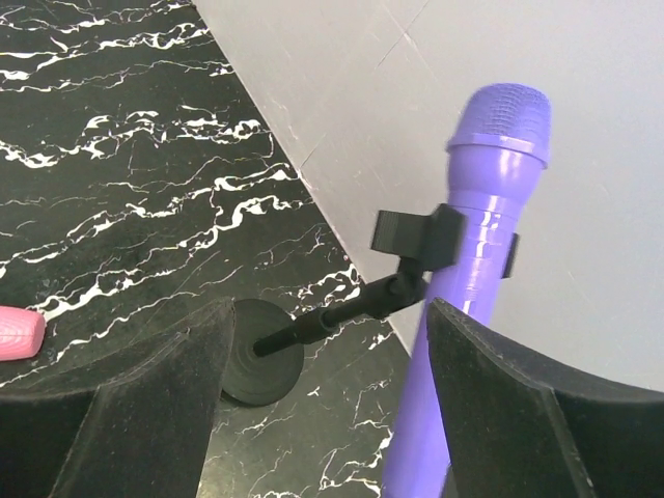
Question: Side offset from my fingertips to the plain purple microphone at (x=467, y=259)? Round it.
Answer: 0.07 metres right

Question: What is the depth gap between the gripper fingertips and the plain purple microphone at (x=467, y=259), along the approach direction only? Round it.
Answer: 0.05 metres

